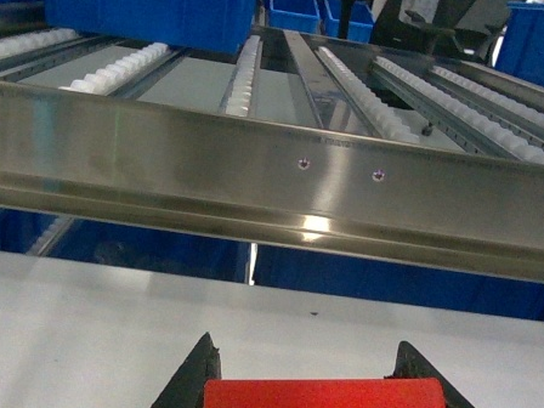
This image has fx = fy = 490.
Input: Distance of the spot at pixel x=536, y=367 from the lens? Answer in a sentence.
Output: The spot at pixel x=536, y=367 has a depth from the camera of 17.6 inches.
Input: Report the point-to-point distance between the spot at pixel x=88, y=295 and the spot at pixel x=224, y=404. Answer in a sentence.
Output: The Euclidean distance from the spot at pixel x=88, y=295 to the spot at pixel x=224, y=404 measures 15.5 inches.
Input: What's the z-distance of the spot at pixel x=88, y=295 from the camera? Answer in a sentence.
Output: From where the picture was taken, the spot at pixel x=88, y=295 is about 16.8 inches away.
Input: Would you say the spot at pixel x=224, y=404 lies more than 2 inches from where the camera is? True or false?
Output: true
